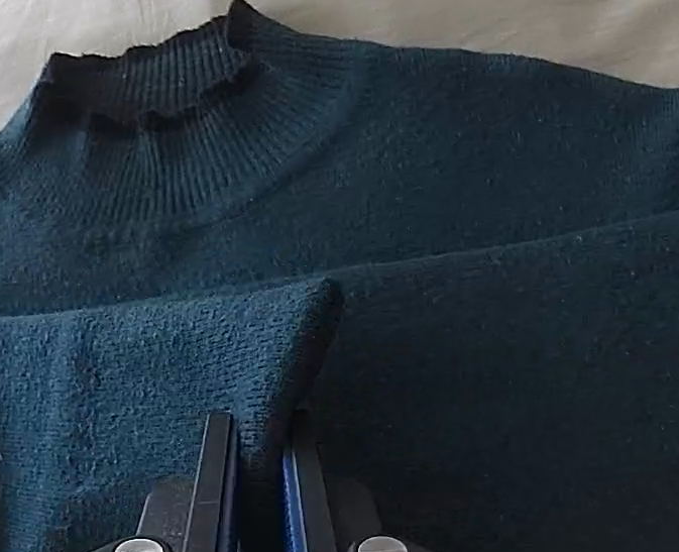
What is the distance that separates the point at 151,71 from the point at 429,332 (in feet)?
0.530

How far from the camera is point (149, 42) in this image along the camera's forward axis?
25.4cm

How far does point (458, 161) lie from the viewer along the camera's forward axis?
186mm

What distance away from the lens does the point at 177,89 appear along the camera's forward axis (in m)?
0.232

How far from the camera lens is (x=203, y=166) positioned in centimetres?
21.1

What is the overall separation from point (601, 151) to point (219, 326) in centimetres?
12.3

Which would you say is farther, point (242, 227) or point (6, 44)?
point (6, 44)

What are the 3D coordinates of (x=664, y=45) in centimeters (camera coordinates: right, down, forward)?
(11.5, -7.8, 18.5)

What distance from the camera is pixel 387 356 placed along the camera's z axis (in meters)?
0.165

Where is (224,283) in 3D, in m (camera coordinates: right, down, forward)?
(-0.035, 0.002, 0.189)

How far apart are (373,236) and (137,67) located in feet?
0.452

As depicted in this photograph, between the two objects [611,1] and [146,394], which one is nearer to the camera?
[146,394]

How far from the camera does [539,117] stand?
0.183m

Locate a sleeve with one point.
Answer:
(33, 419)

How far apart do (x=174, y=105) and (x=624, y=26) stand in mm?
172

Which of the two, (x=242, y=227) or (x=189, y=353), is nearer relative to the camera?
(x=189, y=353)

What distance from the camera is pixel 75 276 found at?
0.678ft

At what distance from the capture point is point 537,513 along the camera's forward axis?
0.139 meters

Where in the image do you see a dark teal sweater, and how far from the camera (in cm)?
(528, 348), 15.6 cm
